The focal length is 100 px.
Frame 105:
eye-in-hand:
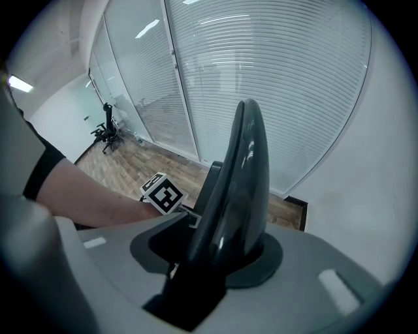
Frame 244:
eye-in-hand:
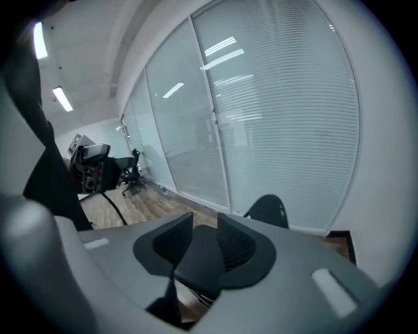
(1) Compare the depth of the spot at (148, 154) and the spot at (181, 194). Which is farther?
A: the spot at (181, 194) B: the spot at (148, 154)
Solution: B
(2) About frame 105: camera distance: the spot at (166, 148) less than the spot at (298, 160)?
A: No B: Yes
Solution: A
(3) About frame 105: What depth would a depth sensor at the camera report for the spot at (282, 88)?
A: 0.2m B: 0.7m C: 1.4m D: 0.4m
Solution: D
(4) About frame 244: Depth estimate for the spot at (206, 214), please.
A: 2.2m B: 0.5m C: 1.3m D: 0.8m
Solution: C
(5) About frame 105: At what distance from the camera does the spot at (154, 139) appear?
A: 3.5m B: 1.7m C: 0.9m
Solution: B
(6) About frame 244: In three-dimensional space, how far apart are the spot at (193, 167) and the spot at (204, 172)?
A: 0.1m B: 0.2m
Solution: B
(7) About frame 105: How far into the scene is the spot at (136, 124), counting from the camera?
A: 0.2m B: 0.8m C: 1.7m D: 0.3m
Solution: C
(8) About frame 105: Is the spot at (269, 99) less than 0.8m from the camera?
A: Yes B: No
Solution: A
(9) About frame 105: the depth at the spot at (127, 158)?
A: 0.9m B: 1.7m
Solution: B
